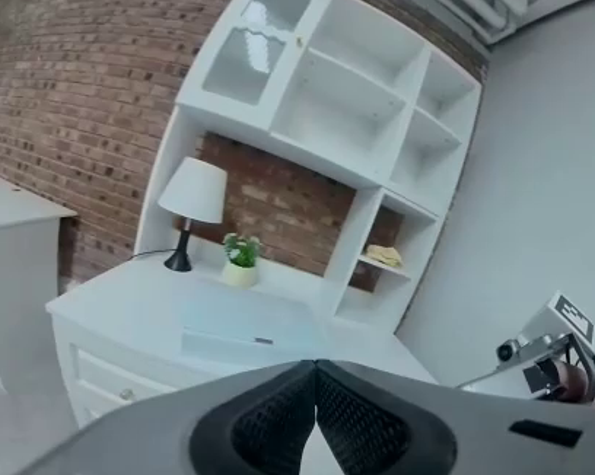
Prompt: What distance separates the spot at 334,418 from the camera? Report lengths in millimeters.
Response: 81

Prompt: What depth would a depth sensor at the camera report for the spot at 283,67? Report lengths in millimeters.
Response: 587

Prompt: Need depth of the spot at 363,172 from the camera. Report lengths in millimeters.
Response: 691

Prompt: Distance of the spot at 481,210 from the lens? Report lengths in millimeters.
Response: 901

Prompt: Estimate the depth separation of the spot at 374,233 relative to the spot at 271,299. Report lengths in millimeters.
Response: 419

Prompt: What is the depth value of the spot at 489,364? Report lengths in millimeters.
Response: 609

